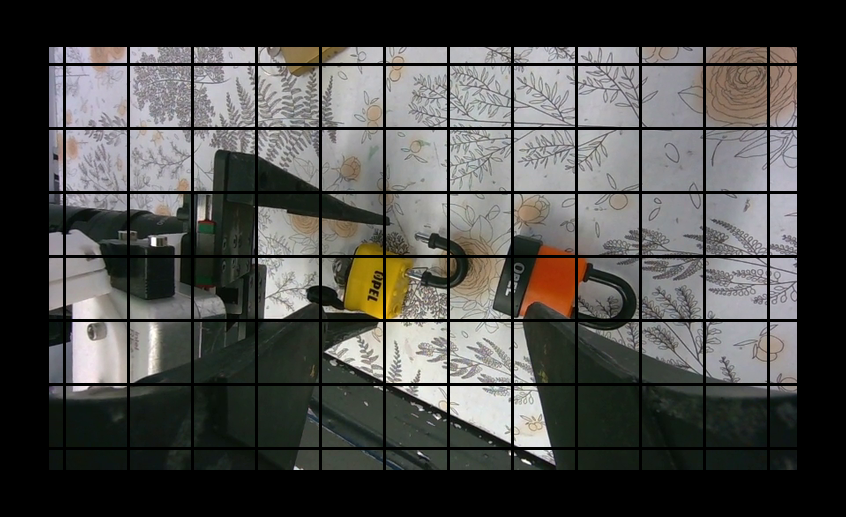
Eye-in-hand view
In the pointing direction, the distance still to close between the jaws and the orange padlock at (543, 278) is 46 millimetres.
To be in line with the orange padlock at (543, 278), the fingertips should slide 65 millimetres to the right.
